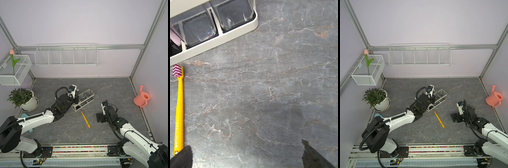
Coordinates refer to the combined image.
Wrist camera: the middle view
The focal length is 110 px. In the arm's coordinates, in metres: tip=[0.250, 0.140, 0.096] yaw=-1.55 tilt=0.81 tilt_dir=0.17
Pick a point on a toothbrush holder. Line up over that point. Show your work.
Toothbrush holder: pixel (206, 47)
Spot straight below the gripper: (255, 143)
Gap right in the picture ~ -0.096 m
Gap up in the picture ~ 0.163 m
Picture right, in the arm's axes = (cos(yaw), sin(yaw)) = (cos(-1.55), sin(-1.55)) = (0.021, -1.000)
Picture up, in the arm's axes = (-sin(yaw), cos(yaw)) = (1.000, 0.021)
Move = gap right * picture right + gap up * picture up = -0.096 * (0.021, -1.000) + 0.163 * (1.000, 0.021) = (0.161, 0.099) m
Target = tip + move = (0.250, 0.140) + (0.161, 0.099) = (0.411, 0.239) m
Distance to move = sqrt(0.161**2 + 0.099**2) = 0.189 m
Lined up already (within 0.02 m)? 0.189 >= 0.02, so no
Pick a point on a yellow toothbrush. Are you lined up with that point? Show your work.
Yellow toothbrush: pixel (180, 109)
Spot straight below the gripper: (255, 143)
Gap right in the picture ~ -0.132 m
Gap up in the picture ~ 0.049 m
Picture right, in the arm's axes = (cos(yaw), sin(yaw)) = (cos(-1.55), sin(-1.55)) = (0.021, -1.000)
Picture up, in the arm's axes = (-sin(yaw), cos(yaw)) = (1.000, 0.021)
Move = gap right * picture right + gap up * picture up = -0.132 * (0.021, -1.000) + 0.049 * (1.000, 0.021) = (0.046, 0.133) m
Target = tip + move = (0.250, 0.140) + (0.046, 0.133) = (0.296, 0.273) m
Distance to move = sqrt(0.046**2 + 0.133**2) = 0.141 m
Lined up (within 0.02 m)? 0.141 >= 0.02, so no
